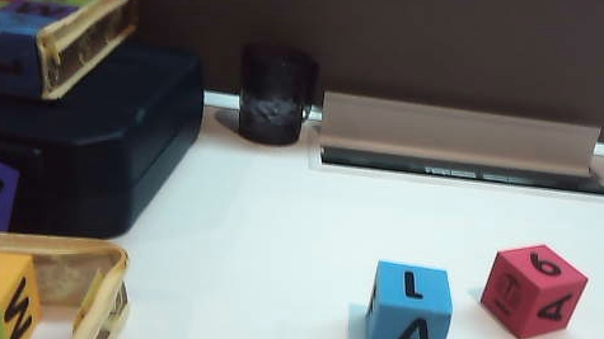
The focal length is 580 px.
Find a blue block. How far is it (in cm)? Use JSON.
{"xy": [410, 305], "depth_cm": 37.4}
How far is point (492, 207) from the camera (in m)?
0.634
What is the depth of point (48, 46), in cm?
44.1
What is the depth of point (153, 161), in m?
0.496
